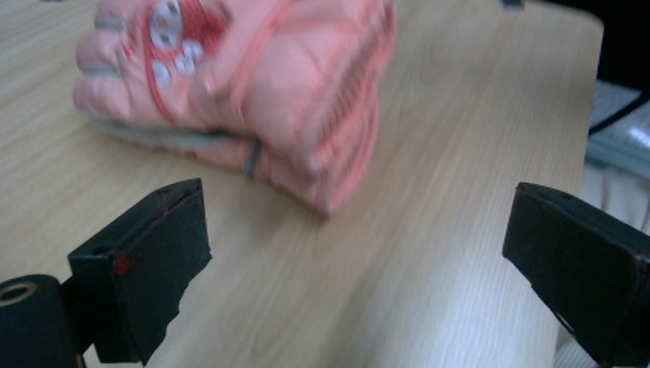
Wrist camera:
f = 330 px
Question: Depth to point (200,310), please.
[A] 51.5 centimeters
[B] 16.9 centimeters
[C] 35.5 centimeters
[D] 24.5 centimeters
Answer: [B] 16.9 centimeters

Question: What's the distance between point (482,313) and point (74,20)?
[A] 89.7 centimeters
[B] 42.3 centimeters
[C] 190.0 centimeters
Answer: [B] 42.3 centimeters

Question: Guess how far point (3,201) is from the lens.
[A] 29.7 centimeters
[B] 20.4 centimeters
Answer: [B] 20.4 centimeters

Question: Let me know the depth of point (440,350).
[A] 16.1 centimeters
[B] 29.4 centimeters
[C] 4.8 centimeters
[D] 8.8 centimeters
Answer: [A] 16.1 centimeters

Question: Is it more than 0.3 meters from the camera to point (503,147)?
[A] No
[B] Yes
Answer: [A] No

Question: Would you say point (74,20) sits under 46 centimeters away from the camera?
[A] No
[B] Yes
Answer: [B] Yes

